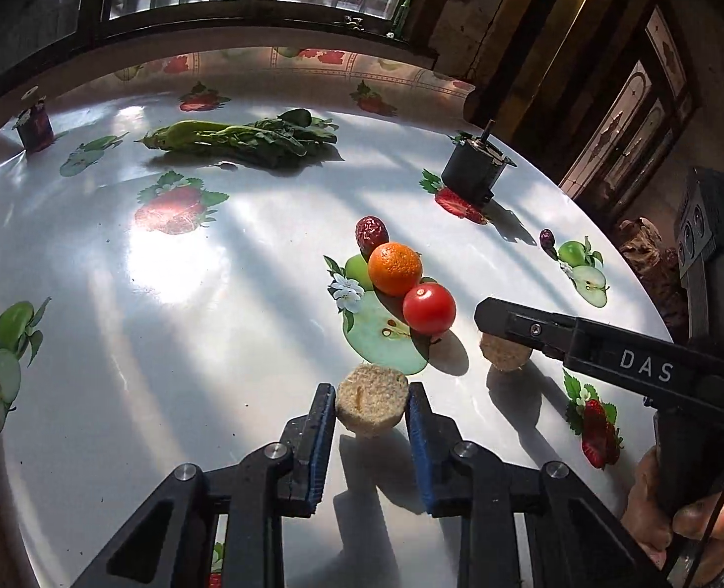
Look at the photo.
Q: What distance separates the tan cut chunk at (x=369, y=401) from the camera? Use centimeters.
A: 10 centimeters
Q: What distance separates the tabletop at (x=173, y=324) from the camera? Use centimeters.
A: 14 centimeters
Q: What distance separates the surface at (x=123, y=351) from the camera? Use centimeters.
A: 12 centimeters
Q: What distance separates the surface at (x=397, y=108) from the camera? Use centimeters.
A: 45 centimeters
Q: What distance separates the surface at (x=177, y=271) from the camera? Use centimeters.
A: 16 centimeters
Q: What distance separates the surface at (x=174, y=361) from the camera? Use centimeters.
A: 13 centimeters
